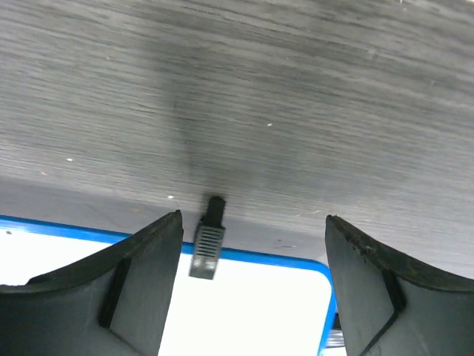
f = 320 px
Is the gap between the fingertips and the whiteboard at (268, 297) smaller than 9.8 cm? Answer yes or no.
yes
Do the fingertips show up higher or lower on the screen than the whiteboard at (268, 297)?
higher
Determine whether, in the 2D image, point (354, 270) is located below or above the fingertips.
below
